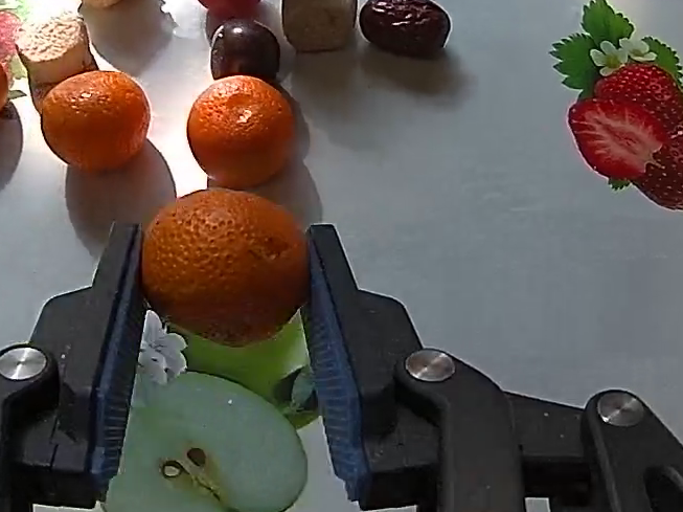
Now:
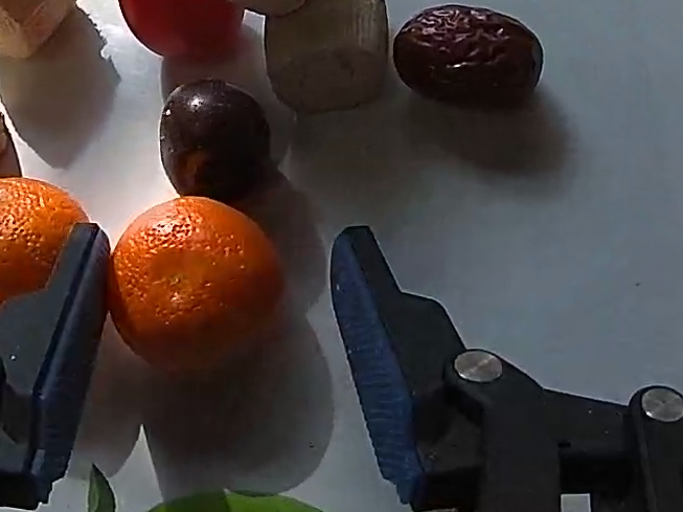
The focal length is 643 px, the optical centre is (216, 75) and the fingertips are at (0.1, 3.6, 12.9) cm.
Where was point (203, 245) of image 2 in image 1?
[251, 97]
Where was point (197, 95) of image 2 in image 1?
[238, 27]
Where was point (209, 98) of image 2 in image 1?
[247, 29]
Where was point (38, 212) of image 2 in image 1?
[134, 85]
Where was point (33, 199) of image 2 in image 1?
[123, 82]
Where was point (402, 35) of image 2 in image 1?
[364, 7]
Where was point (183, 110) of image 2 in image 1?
[230, 35]
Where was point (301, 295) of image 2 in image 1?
[299, 148]
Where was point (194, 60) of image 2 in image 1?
[231, 13]
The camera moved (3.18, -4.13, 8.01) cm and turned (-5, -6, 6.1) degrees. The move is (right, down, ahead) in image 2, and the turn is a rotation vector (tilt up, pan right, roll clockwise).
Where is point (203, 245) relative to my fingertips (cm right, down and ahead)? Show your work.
In image 1: (251, 97)
Lens distortion: small
With the camera's turn undone = (251, 97) rotated by (5, 6, -6.1) degrees = (318, 33)
Shift in y = 33 - 245 = -212 px
Pixels from centre = 33 - 75 = -42 px
Depth = (focal length * move down - pixels from centre * move ahead) / shift = (643 * (-4.13) - (-42) * 8.01) / (-212) = (-2655.59 - (-336.42)) / (-212) = -2319.17 / (-212) = 10.9 cm
Right of the camera = (x - centre x) * depth / focal length = (203 - 216) * 10.9 / 643 = -0.2 cm
Down from the camera = (y - centre y) * depth / focal length = (245 - 75) * 10.9 / 643 = 2.9 cm
From the fingertips = (right, down, depth) - fingertips = (-0.2, 2.9, 10.9) - (0.1, 3.6, 12.9) = (-0.3, -0.7, -2.0) cm
Would closing now pinch that exact spot? maybe
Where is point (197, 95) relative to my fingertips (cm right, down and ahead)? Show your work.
In image 1: (238, 27)
Lens distortion: small
With the camera's turn undone = (238, 27) rotated by (5, 6, -6.1) degrees = (298, -36)
Shift in y = -36 - 95 = -131 px
Pixels from centre = -36 - 75 = -111 px
Depth = (focal length * move down - pixels from centre * move ahead) / shift = (643 * (-4.13) - (-111) * 8.01) / (-131) = (-2655.59 - (-889.11)) / (-131) = -1766.48 / (-131) = 13.5 cm
Right of the camera = (x - centre x) * depth / focal length = (197 - 216) * 13.5 / 643 = -0.4 cm
Down from the camera = (y - centre y) * depth / focal length = (95 - 75) * 13.5 / 643 = 0.4 cm
From the fingertips = (right, down, depth) - fingertips = (-0.4, 0.4, 13.5) - (0.1, 3.6, 12.9) = (-0.5, -3.2, 0.6) cm
Would closing now pinch that exact spot? no
